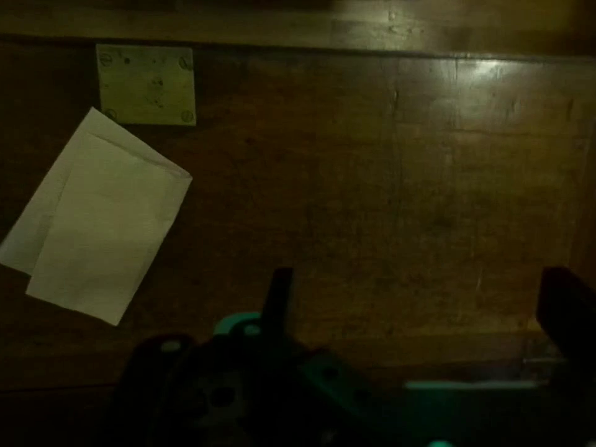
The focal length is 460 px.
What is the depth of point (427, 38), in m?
1.162
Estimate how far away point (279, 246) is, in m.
0.461
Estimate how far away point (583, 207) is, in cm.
50.1
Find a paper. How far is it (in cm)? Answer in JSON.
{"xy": [82, 241], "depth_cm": 42.9}
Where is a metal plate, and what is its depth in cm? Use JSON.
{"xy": [146, 73], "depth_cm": 40.0}
